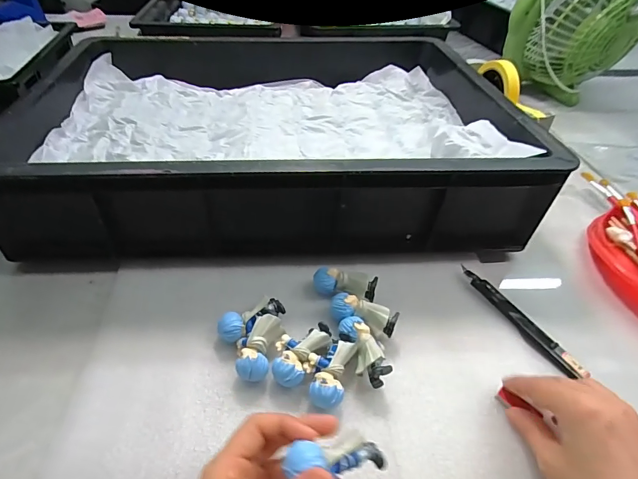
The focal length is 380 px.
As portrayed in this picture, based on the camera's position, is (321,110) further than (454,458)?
Yes

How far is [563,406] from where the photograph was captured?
270 millimetres

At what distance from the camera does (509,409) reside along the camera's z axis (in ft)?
1.075

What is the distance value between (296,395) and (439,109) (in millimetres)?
468

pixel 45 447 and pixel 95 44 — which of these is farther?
pixel 95 44

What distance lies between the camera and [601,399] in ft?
0.880

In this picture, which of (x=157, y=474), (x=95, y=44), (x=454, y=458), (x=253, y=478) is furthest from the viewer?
(x=95, y=44)

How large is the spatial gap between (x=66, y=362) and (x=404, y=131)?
0.490 metres

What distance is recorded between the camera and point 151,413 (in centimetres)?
29.5

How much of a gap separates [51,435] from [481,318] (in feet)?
1.285

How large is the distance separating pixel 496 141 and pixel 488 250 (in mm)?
122

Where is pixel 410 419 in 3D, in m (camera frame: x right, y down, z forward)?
(0.073, 0.146, 0.321)

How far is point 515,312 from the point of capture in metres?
0.397

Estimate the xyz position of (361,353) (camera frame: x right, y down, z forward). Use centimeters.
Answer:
(3.5, 9.7, 33.4)

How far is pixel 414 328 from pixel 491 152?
0.203 metres

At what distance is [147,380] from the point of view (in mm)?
312

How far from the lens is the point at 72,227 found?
385 millimetres

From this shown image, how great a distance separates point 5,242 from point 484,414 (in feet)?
1.582

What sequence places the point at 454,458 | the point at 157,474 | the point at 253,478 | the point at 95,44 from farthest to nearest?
the point at 95,44 → the point at 454,458 → the point at 157,474 → the point at 253,478

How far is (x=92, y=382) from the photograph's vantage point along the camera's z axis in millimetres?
306

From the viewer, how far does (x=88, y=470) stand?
262 millimetres

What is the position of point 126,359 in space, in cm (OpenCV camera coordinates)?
(-17.1, 10.6, 32.3)

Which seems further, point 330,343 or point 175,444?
point 330,343
